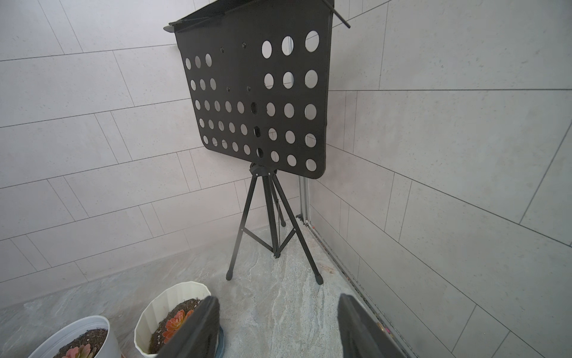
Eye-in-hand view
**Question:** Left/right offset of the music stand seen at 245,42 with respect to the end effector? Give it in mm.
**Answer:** 61 mm left

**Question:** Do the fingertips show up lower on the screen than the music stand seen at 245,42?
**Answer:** yes

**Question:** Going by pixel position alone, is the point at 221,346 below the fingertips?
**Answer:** yes

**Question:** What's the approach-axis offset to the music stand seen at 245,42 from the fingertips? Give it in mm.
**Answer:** 363 mm

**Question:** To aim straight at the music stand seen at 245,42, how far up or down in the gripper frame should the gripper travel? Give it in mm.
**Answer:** 146 mm up

